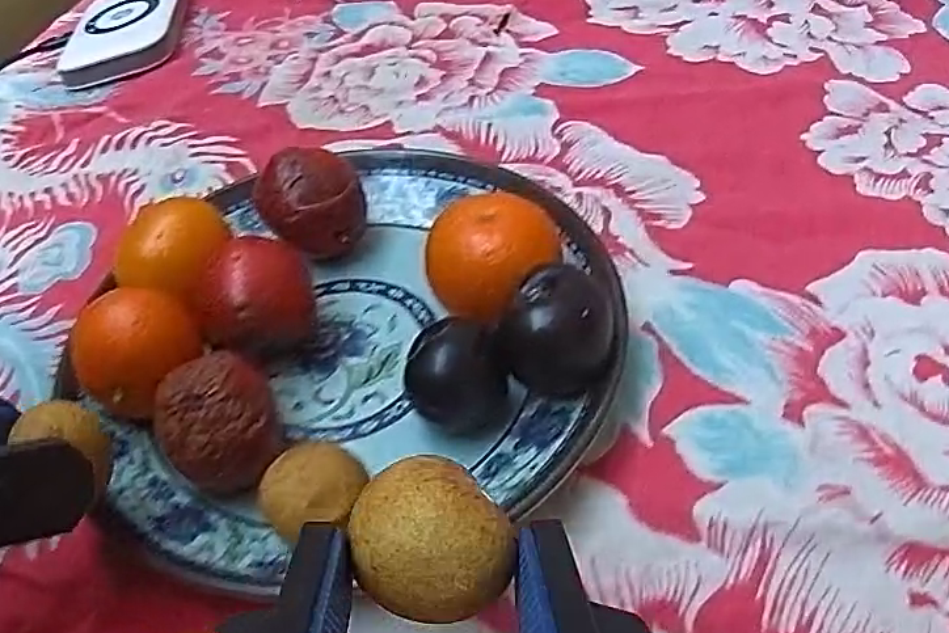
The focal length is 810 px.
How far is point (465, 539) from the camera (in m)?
0.113
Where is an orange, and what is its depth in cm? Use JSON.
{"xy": [489, 241], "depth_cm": 19.0}
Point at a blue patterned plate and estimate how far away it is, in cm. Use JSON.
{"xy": [344, 388], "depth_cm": 20.1}
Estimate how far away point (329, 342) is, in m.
0.213
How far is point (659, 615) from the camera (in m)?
0.152
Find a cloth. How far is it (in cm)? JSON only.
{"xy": [933, 460], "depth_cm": 16.5}
